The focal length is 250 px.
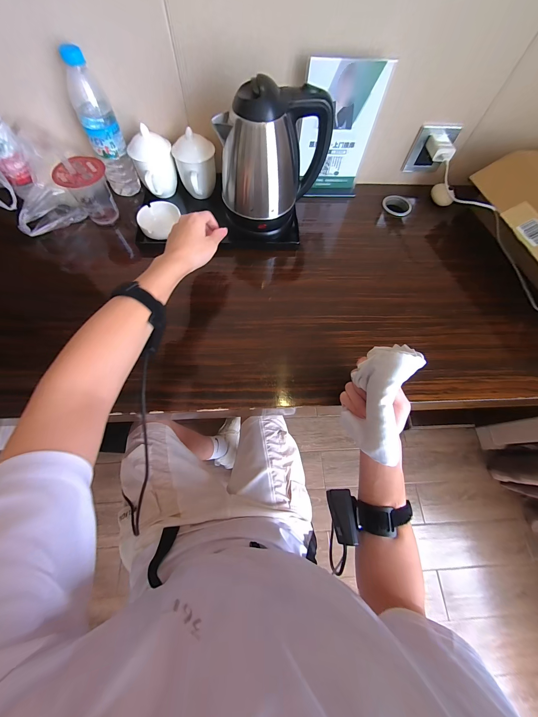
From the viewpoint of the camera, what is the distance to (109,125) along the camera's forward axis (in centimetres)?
46.7

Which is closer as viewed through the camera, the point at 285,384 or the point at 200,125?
the point at 285,384

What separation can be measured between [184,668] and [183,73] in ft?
2.47

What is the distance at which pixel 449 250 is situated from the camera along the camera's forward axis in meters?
0.69

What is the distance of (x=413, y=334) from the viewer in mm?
459

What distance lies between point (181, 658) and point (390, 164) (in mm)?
847

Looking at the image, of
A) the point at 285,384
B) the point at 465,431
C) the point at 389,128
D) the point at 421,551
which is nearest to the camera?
the point at 285,384

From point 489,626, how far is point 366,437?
1.25m

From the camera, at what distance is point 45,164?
0.48m

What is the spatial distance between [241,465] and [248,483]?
0.05m

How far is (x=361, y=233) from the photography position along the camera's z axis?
717 millimetres

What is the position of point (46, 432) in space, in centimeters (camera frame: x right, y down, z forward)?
(-18.8, 6.2, 21.2)

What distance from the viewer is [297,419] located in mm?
1160

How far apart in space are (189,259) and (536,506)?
59.98 inches

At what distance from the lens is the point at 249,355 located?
0.44 metres

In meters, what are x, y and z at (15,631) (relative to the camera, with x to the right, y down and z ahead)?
(-0.142, 0.153, 0.140)

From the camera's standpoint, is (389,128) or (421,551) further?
(421,551)

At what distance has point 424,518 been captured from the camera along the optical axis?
1037 millimetres

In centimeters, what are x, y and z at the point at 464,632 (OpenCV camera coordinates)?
(69.0, 96.8, 88.6)

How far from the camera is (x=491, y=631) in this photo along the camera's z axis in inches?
35.33

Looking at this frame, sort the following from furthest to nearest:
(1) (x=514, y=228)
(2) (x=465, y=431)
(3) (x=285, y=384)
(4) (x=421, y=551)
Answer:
1. (2) (x=465, y=431)
2. (4) (x=421, y=551)
3. (1) (x=514, y=228)
4. (3) (x=285, y=384)

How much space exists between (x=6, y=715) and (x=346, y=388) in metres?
0.37

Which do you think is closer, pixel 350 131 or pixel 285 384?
pixel 285 384
